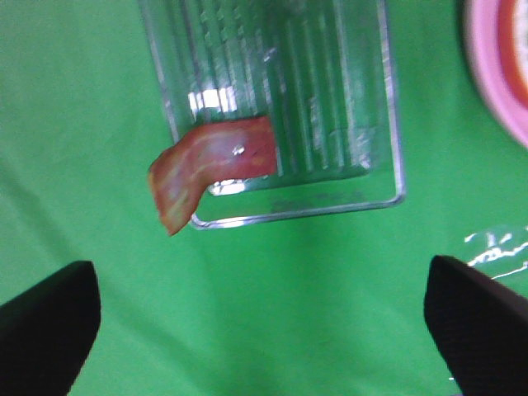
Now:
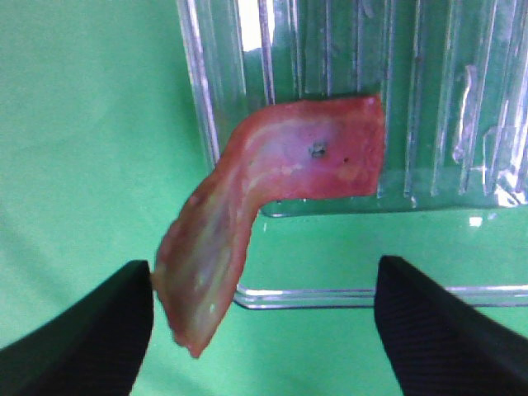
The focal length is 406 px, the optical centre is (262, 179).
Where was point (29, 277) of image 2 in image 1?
[56, 258]
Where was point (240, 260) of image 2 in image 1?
[194, 202]
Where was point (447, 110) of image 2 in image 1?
[305, 122]
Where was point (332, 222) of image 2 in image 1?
[254, 197]
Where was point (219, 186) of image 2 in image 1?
[178, 153]
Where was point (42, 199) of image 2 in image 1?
[70, 198]
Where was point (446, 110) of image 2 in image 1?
[304, 121]
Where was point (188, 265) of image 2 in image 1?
[164, 182]
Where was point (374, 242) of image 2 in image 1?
[281, 208]
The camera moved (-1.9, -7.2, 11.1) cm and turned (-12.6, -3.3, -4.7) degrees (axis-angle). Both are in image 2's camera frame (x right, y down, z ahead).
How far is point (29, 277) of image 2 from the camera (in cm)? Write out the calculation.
Same point in image 1: (56, 258)
Lens distortion: small
Corrected for the turn = (56, 258) rotated by (12.6, 3.3, 4.7) degrees = (85, 151)
Parallax in y = 151 - 277 = -126 px
Pixels from centre = 151 - 179 = -28 px
Depth = (focal length * move down - pixels from centre * move ahead) / parallax = (406 * (-7.2) - (-28) * 11.1) / (-126) = (-2923.2 - (-310.8)) / (-126) = -2612.4 / (-126) = 20.7 cm
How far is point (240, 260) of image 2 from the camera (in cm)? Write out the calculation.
Same point in image 1: (194, 202)
Lens distortion: small
Corrected for the turn = (194, 202) rotated by (12.6, 3.3, 4.7) degrees = (219, 108)
Parallax in y = 108 - 260 = -152 px
Pixels from centre = 108 - 179 = -71 px
Depth = (focal length * move down - pixels from centre * move ahead) / parallax = (406 * (-7.2) - (-71) * 11.1) / (-152) = (-2923.2 - (-788.1)) / (-152) = -2135.1 / (-152) = 14.0 cm
